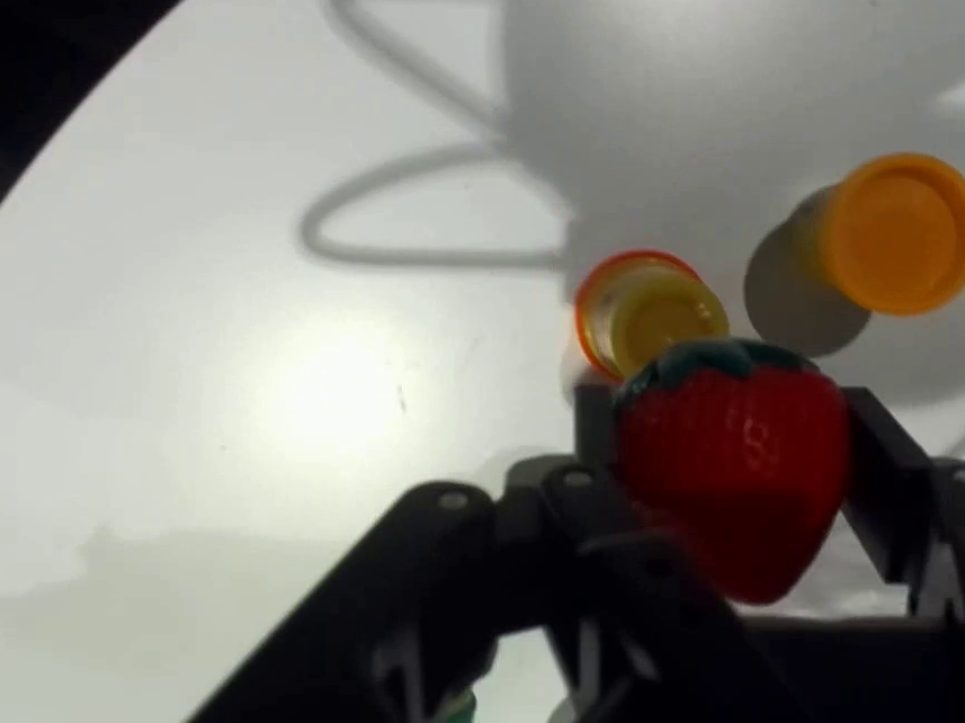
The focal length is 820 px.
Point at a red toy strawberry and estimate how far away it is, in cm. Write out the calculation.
Position in the image: (736, 466)
Endpoints: (656, 360), (824, 538)
Size in the image = √((824 - 656)² + (538 - 360)²) = 245 px
Physical size ≈ 4.3 cm
Depth = focal length · physical size / size in the image = 820 · 4.3 / 245 = 14.4 cm
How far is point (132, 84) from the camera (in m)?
0.284
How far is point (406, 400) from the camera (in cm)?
30.4
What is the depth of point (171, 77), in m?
0.284
